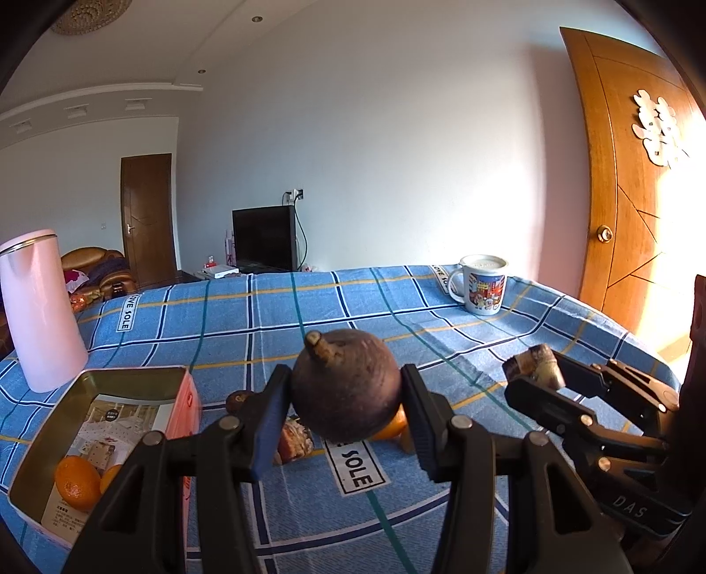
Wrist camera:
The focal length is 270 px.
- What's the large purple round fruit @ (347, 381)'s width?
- 0.043 meters
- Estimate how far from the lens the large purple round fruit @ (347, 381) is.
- 0.094 meters
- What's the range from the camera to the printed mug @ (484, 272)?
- 0.427 meters
